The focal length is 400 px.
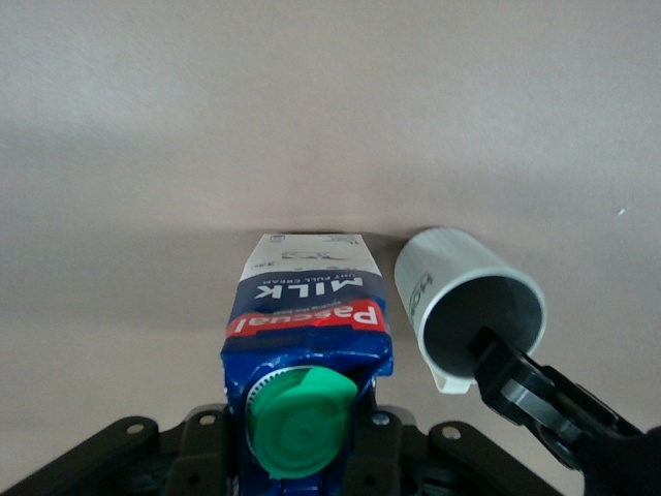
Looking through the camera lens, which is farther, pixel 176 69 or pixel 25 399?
pixel 25 399

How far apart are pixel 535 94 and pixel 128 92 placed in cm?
29.9

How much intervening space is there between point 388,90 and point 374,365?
22.9 cm

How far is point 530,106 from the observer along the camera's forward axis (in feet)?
0.992

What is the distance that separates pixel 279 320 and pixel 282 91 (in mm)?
204

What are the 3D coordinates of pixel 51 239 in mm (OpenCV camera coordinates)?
(-218, -10, 306)

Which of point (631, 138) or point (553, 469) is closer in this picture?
point (631, 138)

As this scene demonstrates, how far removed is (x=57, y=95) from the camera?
0.279 m

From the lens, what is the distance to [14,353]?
33.0 centimetres

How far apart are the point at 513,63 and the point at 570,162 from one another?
0.091 meters

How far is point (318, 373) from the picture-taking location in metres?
0.118

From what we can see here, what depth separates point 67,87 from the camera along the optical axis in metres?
0.278

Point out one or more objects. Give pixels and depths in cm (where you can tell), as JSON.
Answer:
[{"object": "cup", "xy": [470, 309]}, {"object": "carton", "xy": [307, 341], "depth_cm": 12.6}]

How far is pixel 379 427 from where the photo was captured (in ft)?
0.370

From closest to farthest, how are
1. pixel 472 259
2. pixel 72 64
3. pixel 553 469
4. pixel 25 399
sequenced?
1. pixel 472 259
2. pixel 72 64
3. pixel 25 399
4. pixel 553 469

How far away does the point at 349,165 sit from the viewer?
0.306m

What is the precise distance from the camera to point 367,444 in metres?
0.101

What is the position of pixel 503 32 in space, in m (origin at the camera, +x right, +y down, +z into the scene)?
(0.123, -0.159, 0.287)
